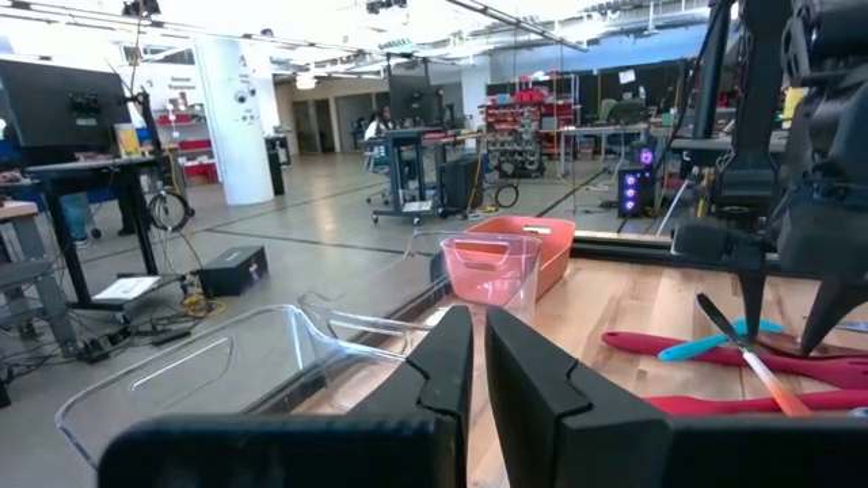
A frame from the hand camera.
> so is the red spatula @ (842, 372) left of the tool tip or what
no
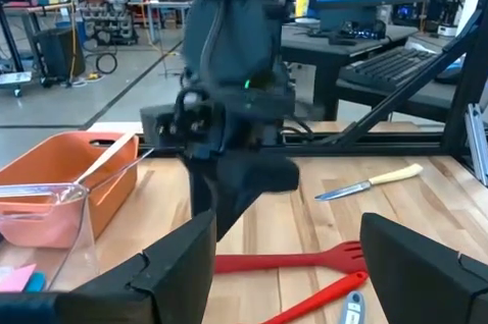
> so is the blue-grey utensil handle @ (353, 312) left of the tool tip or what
no
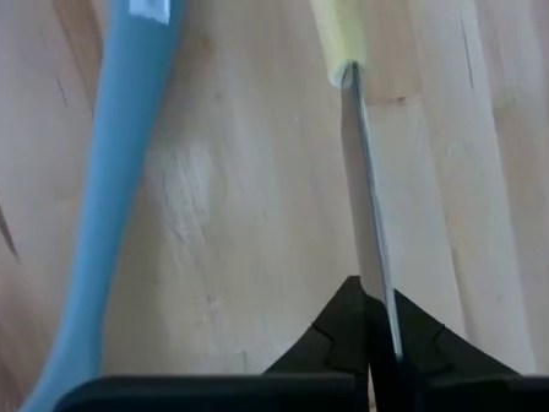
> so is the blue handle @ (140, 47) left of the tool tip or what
yes
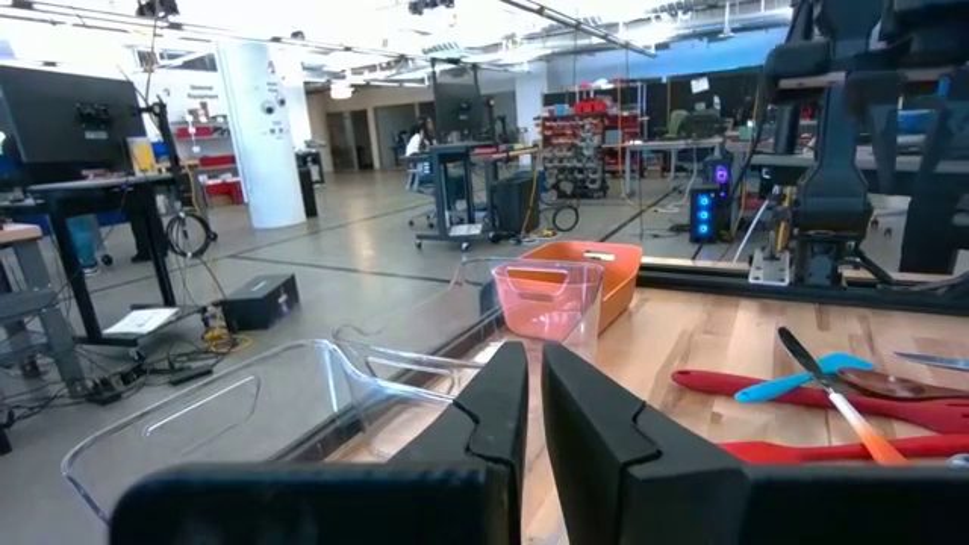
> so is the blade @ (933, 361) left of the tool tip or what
no
